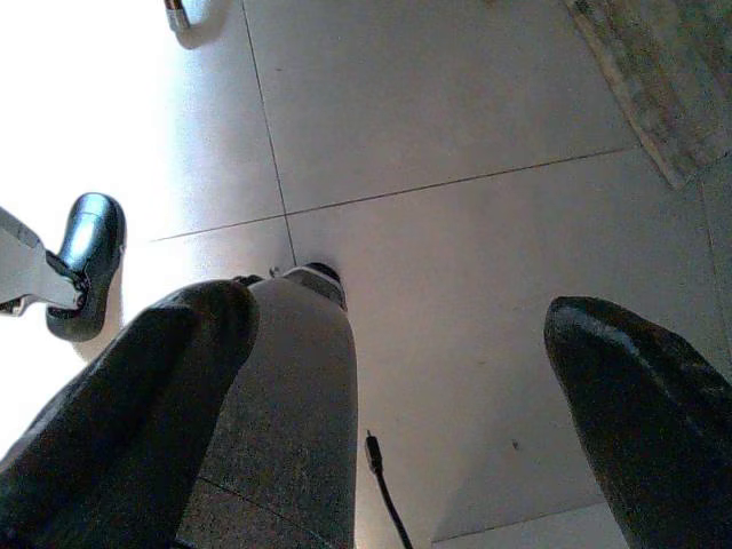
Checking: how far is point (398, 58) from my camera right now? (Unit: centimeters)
~59.2 cm

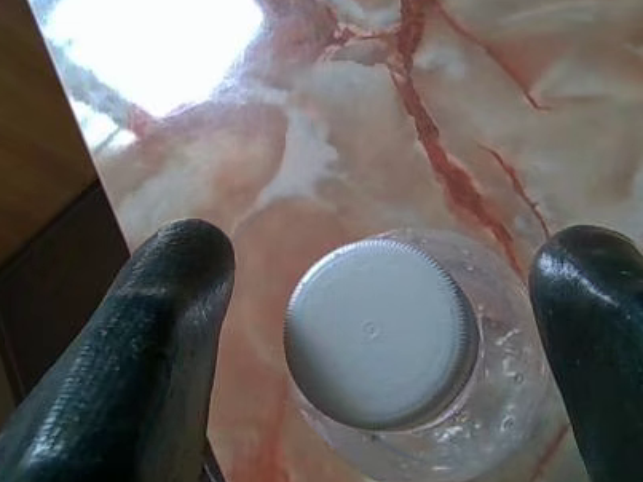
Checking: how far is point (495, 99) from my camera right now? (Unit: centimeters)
~22.4 cm

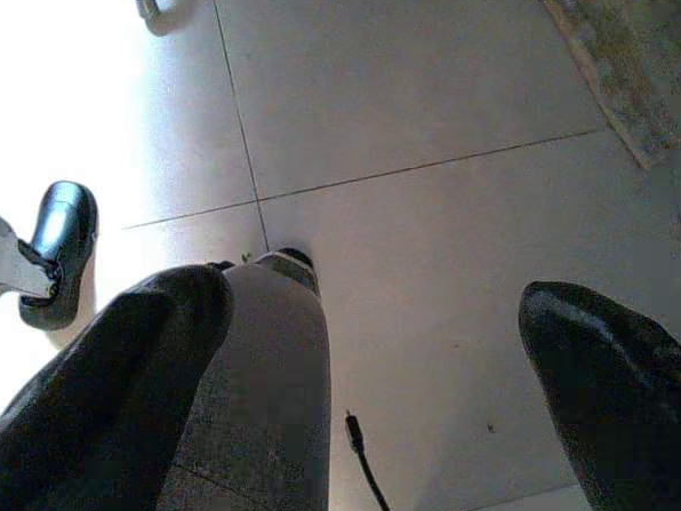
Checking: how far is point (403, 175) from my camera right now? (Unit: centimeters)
~60.4 cm

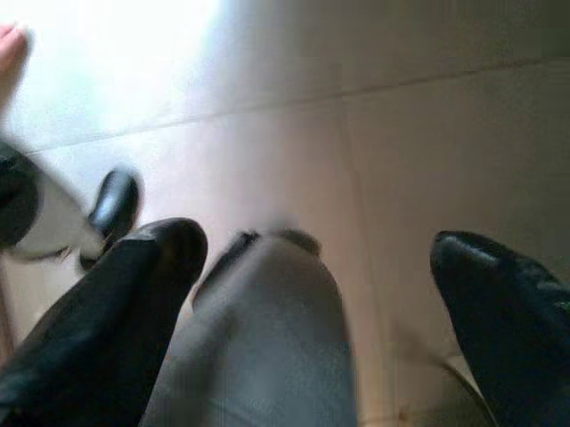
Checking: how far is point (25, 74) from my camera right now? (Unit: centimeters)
~60.6 cm

